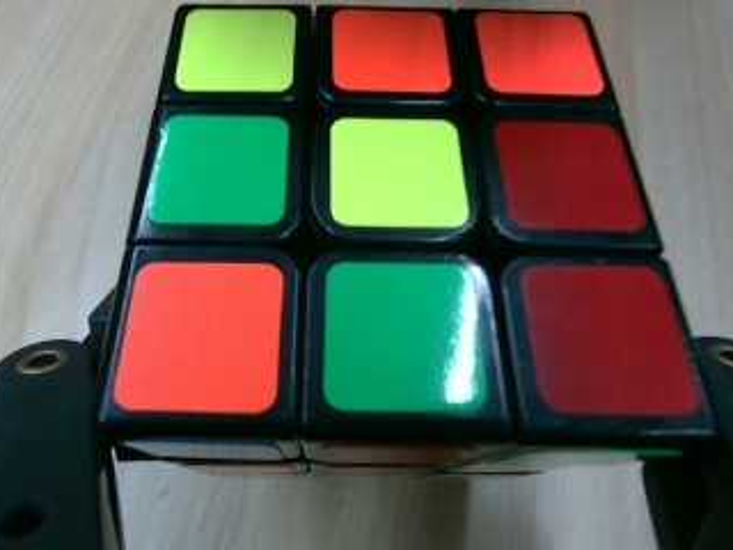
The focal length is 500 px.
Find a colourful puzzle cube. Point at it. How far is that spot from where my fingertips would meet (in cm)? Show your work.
Where the fingertips would meet: at (369, 284), depth ~ 11.2 cm
Colourful puzzle cube: at (402, 218), depth ~ 6.9 cm
Forward = object depth - fingertip depth = 6.9 - 11.2 = -4.3 cm
Right of the fingertips ~ 0.1 cm
Down from the fingertips ~ -1.0 cm
Total distance = sqrt(forward**2 + right**2 + down**2) = sqrt((-4.3)**2 + 0.1**2 + (-1.0)**2) = 4.4 cm
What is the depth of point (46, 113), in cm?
18.0
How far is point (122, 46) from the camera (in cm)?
19.3
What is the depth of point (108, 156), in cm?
16.9
